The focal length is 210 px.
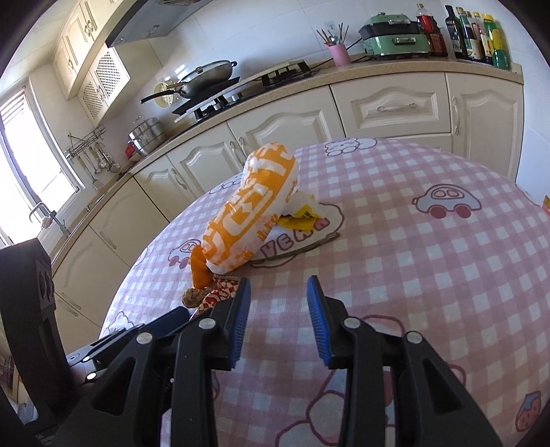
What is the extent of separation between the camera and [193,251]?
0.18 meters

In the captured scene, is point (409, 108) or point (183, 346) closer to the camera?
point (183, 346)

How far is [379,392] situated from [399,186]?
189mm

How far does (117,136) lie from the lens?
1361 millimetres

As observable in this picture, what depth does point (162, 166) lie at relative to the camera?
96.9 cm

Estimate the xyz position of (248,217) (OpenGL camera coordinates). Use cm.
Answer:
(-2.2, 1.0, -15.9)

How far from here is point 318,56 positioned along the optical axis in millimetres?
842

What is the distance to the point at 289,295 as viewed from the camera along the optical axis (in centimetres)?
15.3

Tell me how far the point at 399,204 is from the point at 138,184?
1402mm

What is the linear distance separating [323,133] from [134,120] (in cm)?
173.9

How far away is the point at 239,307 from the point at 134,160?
76.86 inches

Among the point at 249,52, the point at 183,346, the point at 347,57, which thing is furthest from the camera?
the point at 249,52

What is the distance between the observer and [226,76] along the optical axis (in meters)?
0.85

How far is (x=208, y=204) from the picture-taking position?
1.054 ft

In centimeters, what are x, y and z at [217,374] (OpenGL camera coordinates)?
(-4.4, -10.5, -12.4)

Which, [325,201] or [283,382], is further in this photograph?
[325,201]

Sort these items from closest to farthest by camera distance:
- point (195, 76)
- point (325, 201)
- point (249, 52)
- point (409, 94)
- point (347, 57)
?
point (325, 201), point (409, 94), point (347, 57), point (195, 76), point (249, 52)

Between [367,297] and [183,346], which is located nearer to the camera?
[183,346]

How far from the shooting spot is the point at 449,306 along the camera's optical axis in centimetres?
9.3

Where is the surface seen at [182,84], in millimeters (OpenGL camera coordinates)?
(-455, 696, -762)

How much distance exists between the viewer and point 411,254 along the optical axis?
5.16 inches

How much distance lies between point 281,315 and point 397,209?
13.2 centimetres

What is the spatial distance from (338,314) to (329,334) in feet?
0.05
